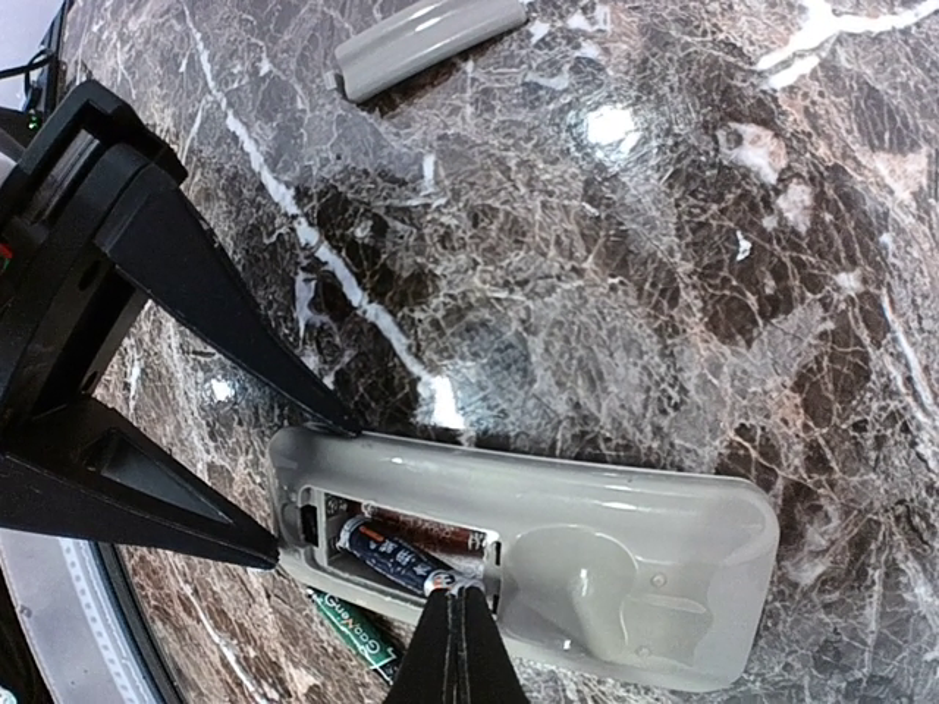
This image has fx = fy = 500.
Before approaching the green battery, the arm must first move 3.4 cm left and 4.7 cm down.
Lining the jaws up with the grey cover strip at (432, 30) requires a translation of 0.7 cm left and 11.6 cm up.
Depth-wise, along the approach, the green battery lies in front of the fingers by 2.7 cm.
The forward offset of the grey cover strip at (432, 30) from the gripper's fingertips along the tool axis is 8.5 cm.
